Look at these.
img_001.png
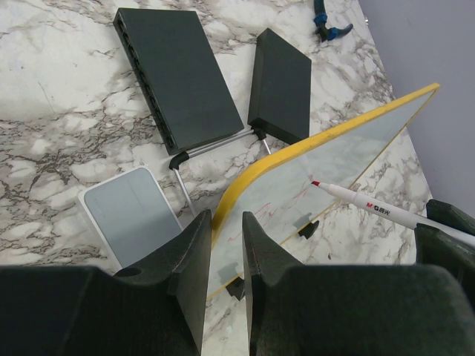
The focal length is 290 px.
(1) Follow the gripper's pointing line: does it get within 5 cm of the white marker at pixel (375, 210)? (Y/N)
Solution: N
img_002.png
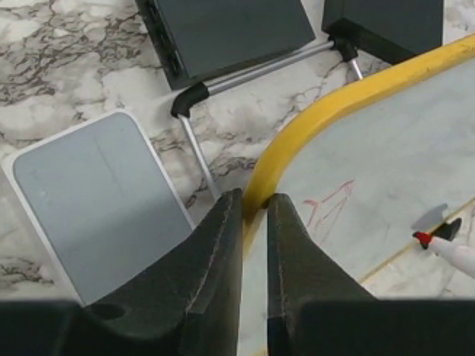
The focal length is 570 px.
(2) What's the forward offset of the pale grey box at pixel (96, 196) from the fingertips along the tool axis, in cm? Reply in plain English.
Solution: Approx. 7.2 cm.
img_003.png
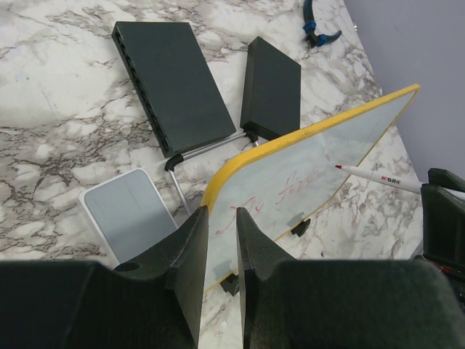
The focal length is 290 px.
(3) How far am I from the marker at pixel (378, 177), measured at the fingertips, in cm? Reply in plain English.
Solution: roughly 16.9 cm
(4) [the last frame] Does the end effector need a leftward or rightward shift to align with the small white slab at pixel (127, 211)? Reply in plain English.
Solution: Left, no doubt.
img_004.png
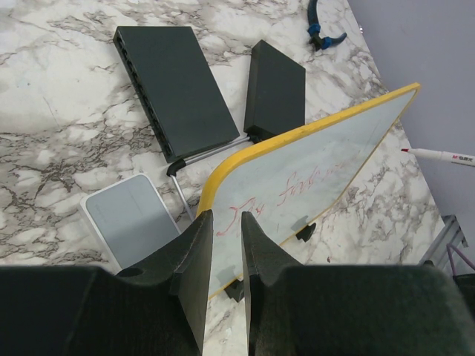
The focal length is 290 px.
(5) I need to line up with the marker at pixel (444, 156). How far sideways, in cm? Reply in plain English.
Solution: Best guess: 20.0 cm to the right.
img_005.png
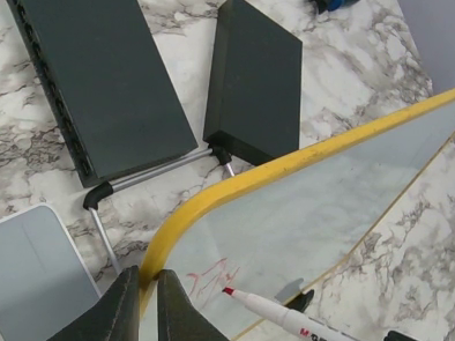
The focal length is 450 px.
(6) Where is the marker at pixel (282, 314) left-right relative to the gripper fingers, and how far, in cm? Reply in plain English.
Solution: Should be 5.5 cm to the right.
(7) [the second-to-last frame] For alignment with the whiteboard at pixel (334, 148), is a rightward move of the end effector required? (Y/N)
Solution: Y
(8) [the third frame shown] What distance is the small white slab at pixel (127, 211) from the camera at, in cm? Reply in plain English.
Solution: Estimated at 27.5 cm.
